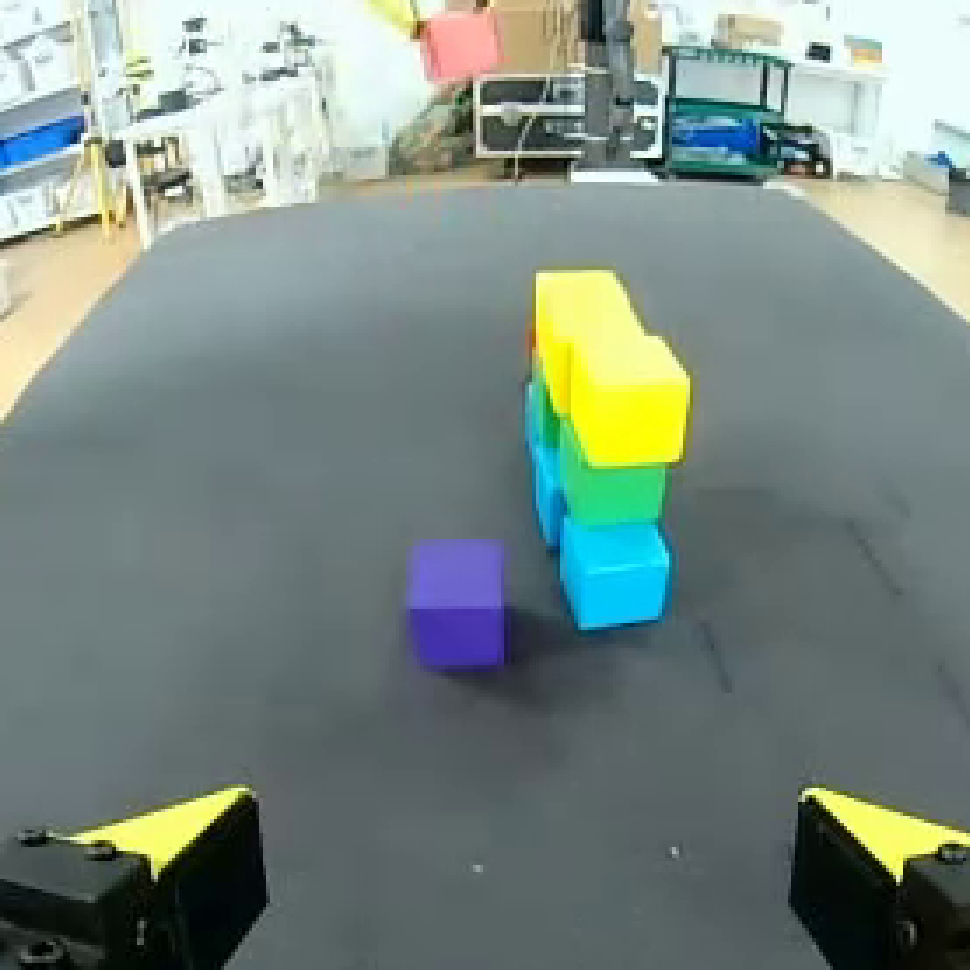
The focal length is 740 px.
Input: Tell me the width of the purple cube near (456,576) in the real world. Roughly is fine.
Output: 3 cm
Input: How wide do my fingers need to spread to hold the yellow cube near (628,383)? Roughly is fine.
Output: 3 cm
